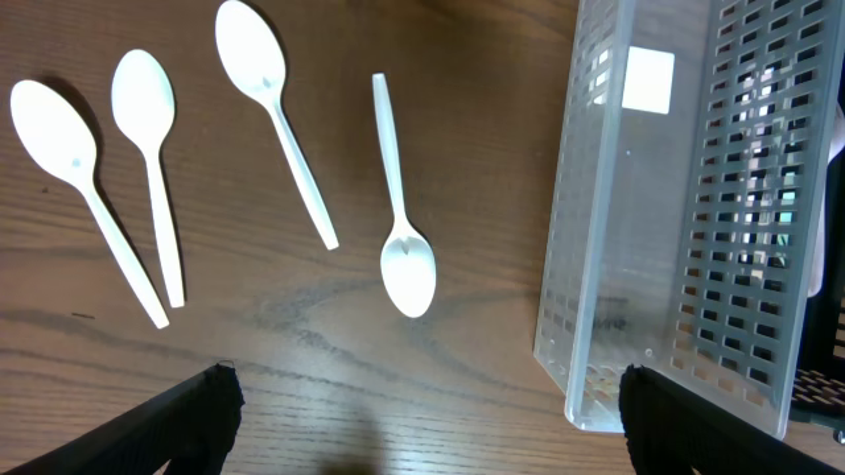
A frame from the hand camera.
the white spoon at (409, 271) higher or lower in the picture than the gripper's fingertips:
higher
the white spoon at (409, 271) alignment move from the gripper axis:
1 cm to the left, 8 cm down
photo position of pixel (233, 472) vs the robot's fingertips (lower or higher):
lower
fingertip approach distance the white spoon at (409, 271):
19 cm
